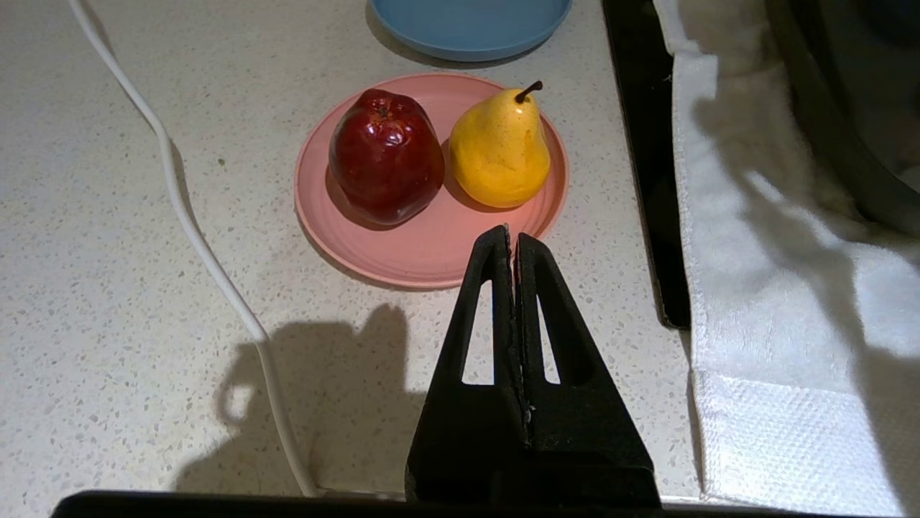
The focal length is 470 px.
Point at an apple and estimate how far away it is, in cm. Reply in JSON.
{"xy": [386, 154], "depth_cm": 26.8}
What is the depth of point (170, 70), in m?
0.40
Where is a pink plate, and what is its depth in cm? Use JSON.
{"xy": [424, 252], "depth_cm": 31.6}
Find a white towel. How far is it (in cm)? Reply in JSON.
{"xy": [776, 310], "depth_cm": 29.8}
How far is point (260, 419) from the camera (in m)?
0.27
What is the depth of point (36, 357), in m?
0.28
